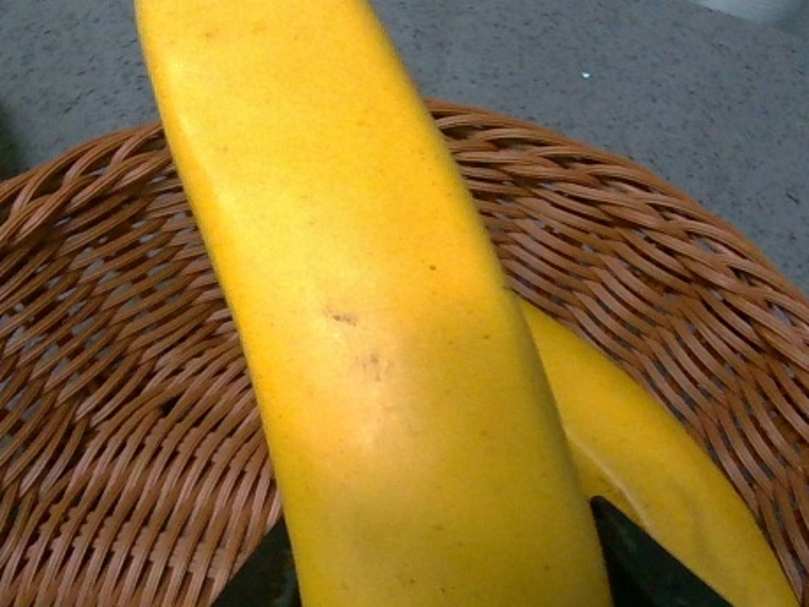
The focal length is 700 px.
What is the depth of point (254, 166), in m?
0.079
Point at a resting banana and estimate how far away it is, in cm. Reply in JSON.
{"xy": [681, 470], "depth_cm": 15.8}
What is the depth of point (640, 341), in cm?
19.1
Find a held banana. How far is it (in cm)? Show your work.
Pixel: (379, 367)
Edge pixels: (253, 379), (522, 314)
Size in pixels = sqrt((522 - 253)**2 + (379 - 314)**2) = 277 px
True size ~ 3.1 cm
Distance from the camera = focal length * true size / size in pixels = 700 * 3.1 / 277 = 7.8 cm
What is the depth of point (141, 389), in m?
0.201
